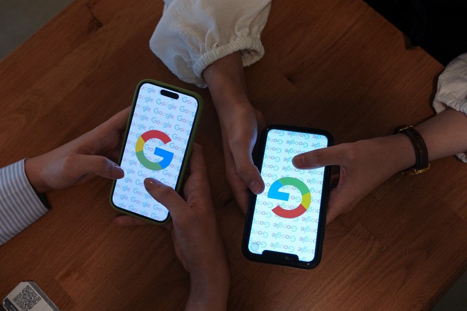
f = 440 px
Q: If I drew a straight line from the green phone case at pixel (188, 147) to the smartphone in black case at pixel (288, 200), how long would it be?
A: ~12.5 centimeters
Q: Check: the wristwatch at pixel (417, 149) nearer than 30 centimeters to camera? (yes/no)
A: no
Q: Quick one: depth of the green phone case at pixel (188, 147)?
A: ~49.0 centimeters
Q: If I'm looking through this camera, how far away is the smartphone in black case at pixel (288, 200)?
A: ~47.9 centimeters
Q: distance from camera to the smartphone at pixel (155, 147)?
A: ~49.5 centimeters
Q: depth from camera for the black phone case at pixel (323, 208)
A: ~47.2 centimeters
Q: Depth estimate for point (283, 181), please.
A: ~48.2 centimeters
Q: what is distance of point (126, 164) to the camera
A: ~49.8 centimeters
